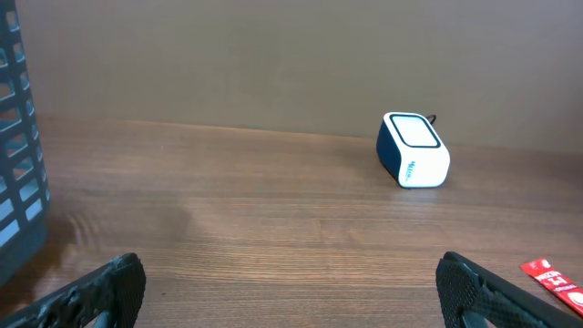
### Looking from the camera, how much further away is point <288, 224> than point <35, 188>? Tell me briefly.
By about 10.2 cm.

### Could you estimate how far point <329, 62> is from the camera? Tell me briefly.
About 55.7 cm.

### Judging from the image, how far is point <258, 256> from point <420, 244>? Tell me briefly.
20.3 cm

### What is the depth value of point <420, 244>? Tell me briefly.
37.0 cm from the camera.

